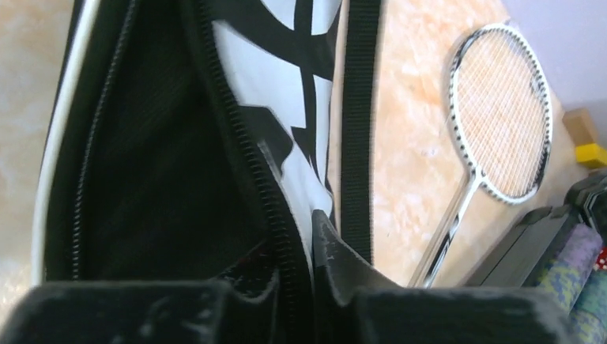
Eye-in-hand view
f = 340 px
Of the point at column 409, row 202 and the point at column 465, row 66, the camera is farther from the point at column 465, row 66.
Of the point at column 518, row 250 and the point at column 498, row 110, the camera is farther from the point at column 498, row 110.
Of the point at column 597, row 40 and the point at column 421, row 207, the camera is farther from the point at column 597, row 40.
The estimated depth of the point at column 264, row 250 from the camera is 9.8 centimetres.
The vector from the point at column 597, row 40 to the point at column 409, row 202 has a length of 37.2 centimetres.
